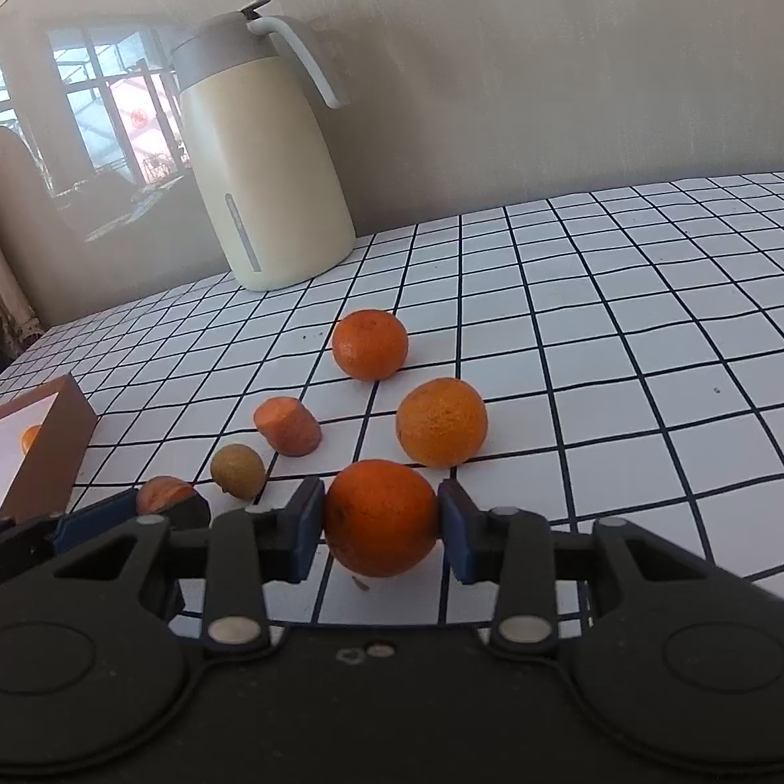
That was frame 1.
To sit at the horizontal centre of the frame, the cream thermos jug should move right.
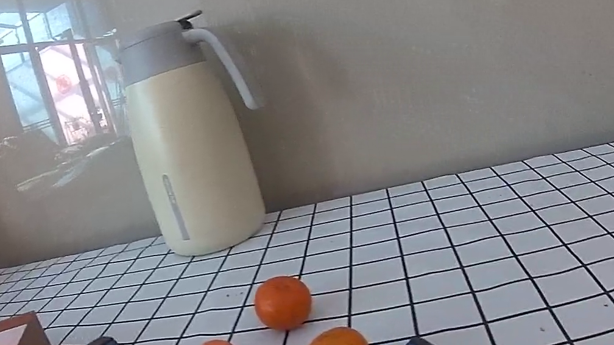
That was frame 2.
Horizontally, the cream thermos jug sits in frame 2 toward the left.
